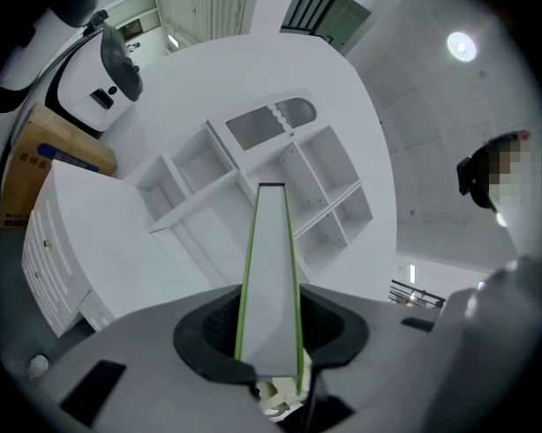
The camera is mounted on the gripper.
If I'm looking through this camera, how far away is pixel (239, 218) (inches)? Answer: 32.3in.
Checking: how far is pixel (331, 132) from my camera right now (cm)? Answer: 74.5cm.
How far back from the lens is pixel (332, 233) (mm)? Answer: 842mm.
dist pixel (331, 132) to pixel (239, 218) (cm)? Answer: 81.5cm.
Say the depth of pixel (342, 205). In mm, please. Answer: 1029mm.
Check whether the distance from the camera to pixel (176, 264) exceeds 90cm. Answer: No.
